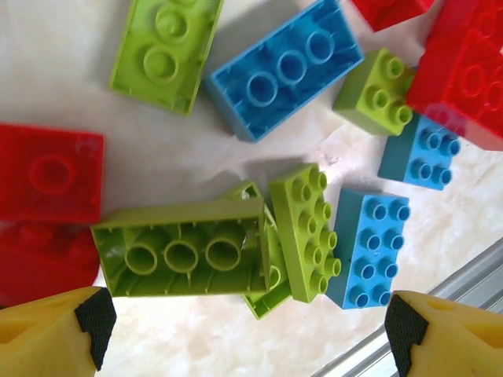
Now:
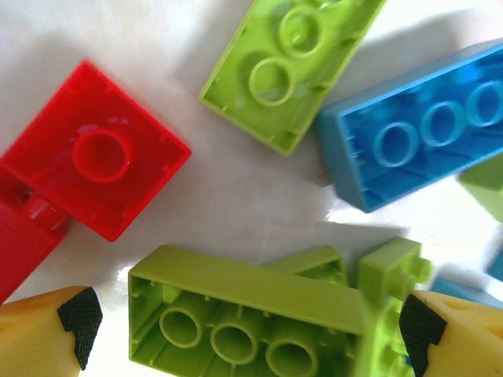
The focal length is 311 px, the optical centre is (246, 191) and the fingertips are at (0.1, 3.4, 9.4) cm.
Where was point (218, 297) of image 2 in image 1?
[159, 223]
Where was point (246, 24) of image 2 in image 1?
[128, 27]
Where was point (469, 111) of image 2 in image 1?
[309, 54]
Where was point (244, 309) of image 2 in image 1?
[182, 228]
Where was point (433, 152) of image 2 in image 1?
[299, 90]
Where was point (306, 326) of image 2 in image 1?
[227, 227]
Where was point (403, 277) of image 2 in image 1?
[301, 185]
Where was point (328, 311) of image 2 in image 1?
[236, 210]
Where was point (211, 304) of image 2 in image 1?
[162, 237]
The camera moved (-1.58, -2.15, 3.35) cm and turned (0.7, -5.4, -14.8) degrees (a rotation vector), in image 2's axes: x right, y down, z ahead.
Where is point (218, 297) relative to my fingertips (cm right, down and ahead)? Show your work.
Match in image 1: (159, 223)
Lens distortion: small
With the camera's turn undone = (159, 223) rotated by (-0.7, 5.4, 14.8) degrees = (184, 207)
Disparity in y = 207 − 297 = -90 px
Pixels from centre = 207 − 191 = 16 px
Depth = (focal length × move down − pixels from centre × move ahead) ÷ disparity = (311 × (-2.15) − 16 × 3.35) ÷ (-90) = (-668.65 − 53.6) ÷ (-90) = -722.25 ÷ (-90) = 8.0 cm
Right of the camera = (x − centre x) × depth ÷ focal length = (218 − 246) × 8.0 ÷ 311 = -0.7 cm
Down from the camera = (y − centre y) × depth ÷ focal length = (297 − 191) × 8.0 ÷ 311 = 2.7 cm
From the fingertips = (right, down, depth) − fingertips = (-0.7, 2.7, 8.0) − (0.1, 3.4, 9.4) = (-0.8, -0.7, -1.4) cm
Between the fingers? maybe
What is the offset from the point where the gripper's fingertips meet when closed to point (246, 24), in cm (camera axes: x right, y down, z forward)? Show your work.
Match in image 1: (128, 27)
Lens distortion: small
With the camera's turn undone = (128, 27) rotated by (-0.7, 5.4, 14.8) degrees = (204, 15)
Disparity in x = 204 − 246 = -42 px
Pixels from centre = 204 − 246 = -42 px
Depth = (focal length × move right − pixels from centre × move ahead) ÷ disparity = (311 × (-1.58) − (-42) × 3.35) ÷ (-42) = (-491.38 − (-140.7)) ÷ (-42) = -350.68 ÷ (-42) = 8.3 cm
Right of the camera = (x − centre x) × depth ÷ focal length = (246 − 246) × 8.3 ÷ 311 = 0.0 cm
Down from the camera = (y − centre y) × depth ÷ focal length = (24 − 191) × 8.3 ÷ 311 = -4.5 cm
From the fingertips = (right, down, depth) − fingertips = (0.0, -4.5, 8.3) − (0.1, 3.4, 9.4) = (-0.1, -7.9, -1.1) cm
Between the fingers? no
